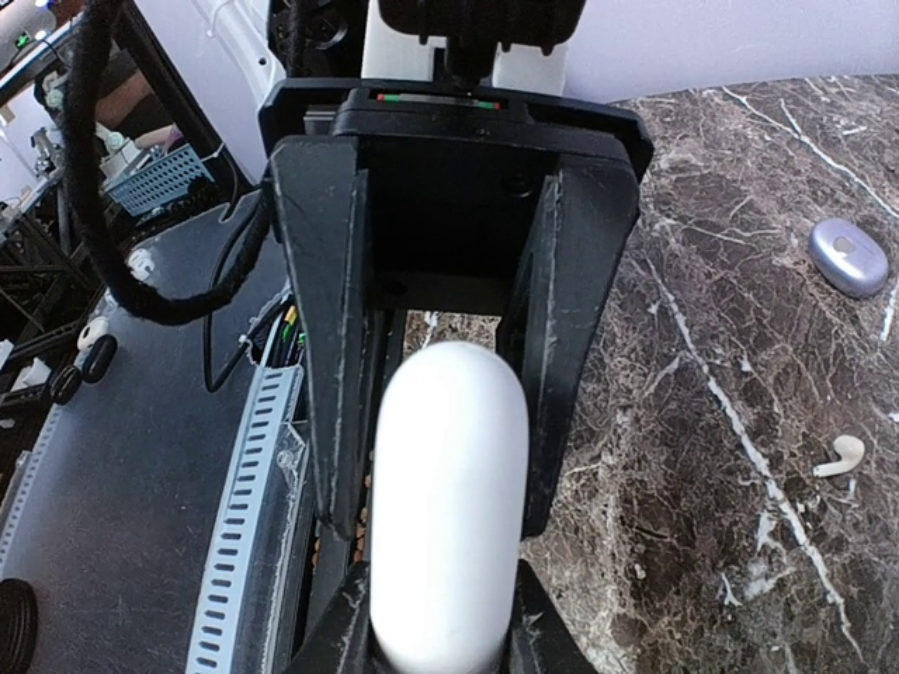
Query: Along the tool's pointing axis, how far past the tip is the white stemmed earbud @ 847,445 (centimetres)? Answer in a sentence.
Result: Along the tool axis, the white stemmed earbud @ 847,445 sits beyond the tool tip by 7.9 cm.
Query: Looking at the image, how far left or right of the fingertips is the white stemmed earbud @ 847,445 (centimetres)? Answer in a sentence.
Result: Taken left-right from the claw, the white stemmed earbud @ 847,445 is located 21.2 cm right.
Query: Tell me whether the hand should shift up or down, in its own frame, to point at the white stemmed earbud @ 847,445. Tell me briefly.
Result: Move the gripper down.
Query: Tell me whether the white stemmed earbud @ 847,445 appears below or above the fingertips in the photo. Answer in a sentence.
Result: In the photo, the white stemmed earbud @ 847,445 is above the fingertips.
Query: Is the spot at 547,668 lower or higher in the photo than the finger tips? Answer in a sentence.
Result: In the photo, the spot at 547,668 appears lower than the finger tips.
